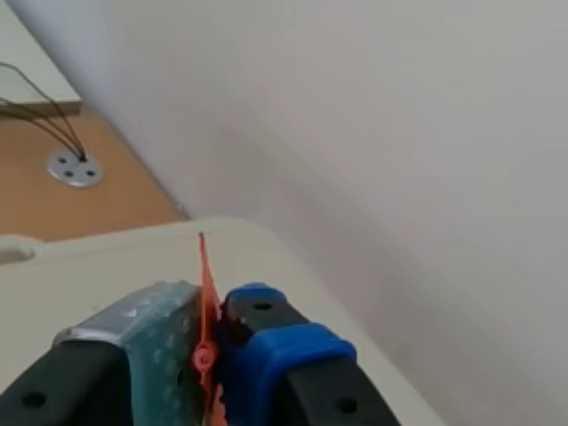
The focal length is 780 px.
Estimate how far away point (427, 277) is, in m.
0.77
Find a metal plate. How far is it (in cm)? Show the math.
Location: (66, 170)
Edges: (46, 165), (101, 174)
Size in pixels = sqrt((101 - 46)^2 + (174 - 165)^2) = 56 px
True size: about 7.1 cm
Distance = focal length * true size / size in pixels = 780 * 7.1 / 56 = 98.9 cm
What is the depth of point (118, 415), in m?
0.10
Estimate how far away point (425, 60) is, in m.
0.71
